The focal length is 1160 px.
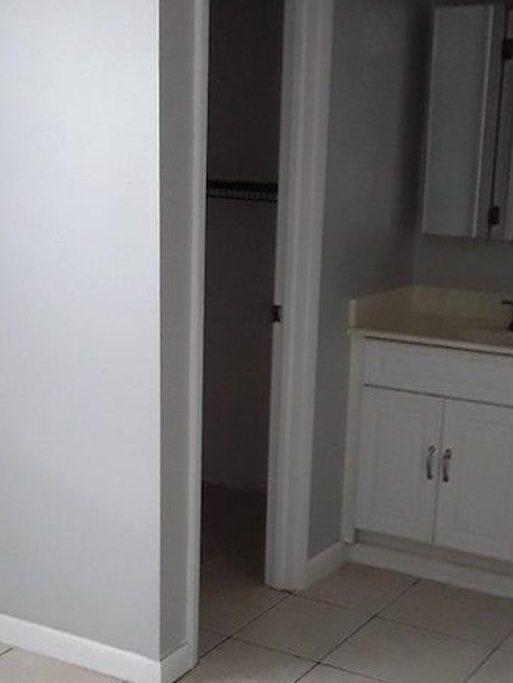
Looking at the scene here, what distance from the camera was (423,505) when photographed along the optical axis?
12.7 ft

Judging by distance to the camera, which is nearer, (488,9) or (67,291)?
(67,291)

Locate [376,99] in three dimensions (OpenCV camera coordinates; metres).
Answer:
(0.39, -0.79, 3.88)

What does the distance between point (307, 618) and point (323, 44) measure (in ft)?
5.73

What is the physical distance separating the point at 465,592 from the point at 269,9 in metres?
2.23

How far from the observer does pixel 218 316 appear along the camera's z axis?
474cm

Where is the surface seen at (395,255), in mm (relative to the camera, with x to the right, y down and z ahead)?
(495, -302, 4171)

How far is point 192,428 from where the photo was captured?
3.11 metres

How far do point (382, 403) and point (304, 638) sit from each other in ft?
2.88

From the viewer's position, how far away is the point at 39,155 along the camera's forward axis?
9.92ft

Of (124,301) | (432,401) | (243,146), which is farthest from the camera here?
(243,146)

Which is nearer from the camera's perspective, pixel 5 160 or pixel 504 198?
pixel 5 160

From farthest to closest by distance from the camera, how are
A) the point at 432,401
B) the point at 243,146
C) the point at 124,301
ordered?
1. the point at 243,146
2. the point at 432,401
3. the point at 124,301

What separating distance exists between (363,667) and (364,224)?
1.48 metres

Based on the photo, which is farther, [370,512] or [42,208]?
[370,512]

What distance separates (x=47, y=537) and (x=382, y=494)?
126 centimetres

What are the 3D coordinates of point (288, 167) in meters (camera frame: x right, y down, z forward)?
(0.09, -0.52, 3.55)

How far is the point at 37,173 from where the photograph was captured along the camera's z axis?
3036 millimetres

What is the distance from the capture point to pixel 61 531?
10.5 ft

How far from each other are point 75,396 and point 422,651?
4.21 feet

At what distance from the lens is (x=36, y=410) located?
3.18 m

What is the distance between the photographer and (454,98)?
4.05 meters

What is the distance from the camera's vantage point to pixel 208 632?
11.4 feet
